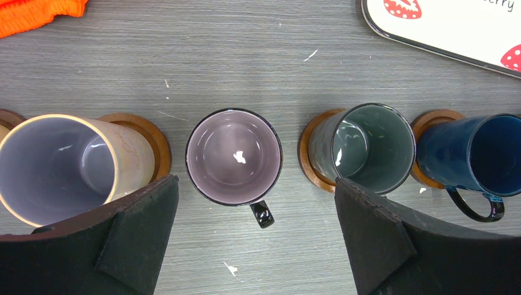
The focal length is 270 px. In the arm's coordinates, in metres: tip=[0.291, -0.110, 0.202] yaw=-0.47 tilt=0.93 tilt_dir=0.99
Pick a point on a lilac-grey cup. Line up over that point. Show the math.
Lilac-grey cup: pixel (234, 150)
Spot straight below the gripper: (237, 170)
Offset right in the image ≈ -0.004 m
Offset up in the image ≈ 0.025 m
Image right, in the arm's axes = (cos(yaw), sin(yaw)) = (cos(-0.47), sin(-0.47)) = (0.892, -0.453)
Image up, in the arm's axes = (-sin(yaw), cos(yaw)) = (0.453, 0.892)
Move = offset right × image right + offset up × image up = -0.004 × (0.892, -0.453) + 0.025 × (0.453, 0.892) = (0.008, 0.024) m
New position = tip + move = (0.291, -0.110) + (0.008, 0.024) = (0.299, -0.086) m
Length of the move = √(0.008² + 0.024²) = 0.025 m
Lined up to begin with (within 0.02 m)? 0.025 ≥ 0.02, so no
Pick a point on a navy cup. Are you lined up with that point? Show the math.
Navy cup: pixel (466, 160)
Spot straight below the gripper: (237, 170)
Offset right in the image ≈ 0.237 m
Offset up in the image ≈ 0.011 m
Image right, in the arm's axes = (cos(yaw), sin(yaw)) = (cos(-0.47), sin(-0.47)) = (0.892, -0.453)
Image up, in the arm's axes = (-sin(yaw), cos(yaw)) = (0.453, 0.892)
Move = offset right × image right + offset up × image up = 0.237 × (0.892, -0.453) + 0.011 × (0.453, 0.892) = (0.216, -0.098) m
New position = tip + move = (0.291, -0.110) + (0.216, -0.098) = (0.507, -0.208) m
Length of the move = √(0.216² + (-0.098)²) = 0.237 m
Lined up (within 0.02 m)? 0.237 ≥ 0.02, so no
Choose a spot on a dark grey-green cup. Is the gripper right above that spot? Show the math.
Dark grey-green cup: pixel (362, 144)
Spot straight below the gripper: (237, 170)
Offset right in the image ≈ 0.163 m
Offset up in the image ≈ 0.032 m
Image right, in the arm's axes = (cos(yaw), sin(yaw)) = (cos(-0.47), sin(-0.47)) = (0.892, -0.453)
Image up, in the arm's axes = (-sin(yaw), cos(yaw)) = (0.453, 0.892)
Move = offset right × image right + offset up × image up = 0.163 × (0.892, -0.453) + 0.032 × (0.453, 0.892) = (0.160, -0.045) m
New position = tip + move = (0.291, -0.110) + (0.160, -0.045) = (0.451, -0.155) m
Length of the move = √(0.160² + (-0.045)²) = 0.166 m
Lined up (within 0.02 m)? 0.166 ≥ 0.02, so no
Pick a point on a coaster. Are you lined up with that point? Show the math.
Coaster: pixel (440, 116)
Spot straight below the gripper: (237, 170)
Offset right in the image ≈ 0.275 m
Offset up in the image ≈ 0.070 m
Image right, in the arm's axes = (cos(yaw), sin(yaw)) = (cos(-0.47), sin(-0.47)) = (0.892, -0.453)
Image up, in the arm's axes = (-sin(yaw), cos(yaw)) = (0.453, 0.892)
Move = offset right × image right + offset up × image up = 0.275 × (0.892, -0.453) + 0.070 × (0.453, 0.892) = (0.277, -0.062) m
New position = tip + move = (0.291, -0.110) + (0.277, -0.062) = (0.568, -0.172) m
Length of the move = √(0.277² + (-0.062)²) = 0.284 m
Lined up (within 0.02 m)? 0.284 ≥ 0.02, so no
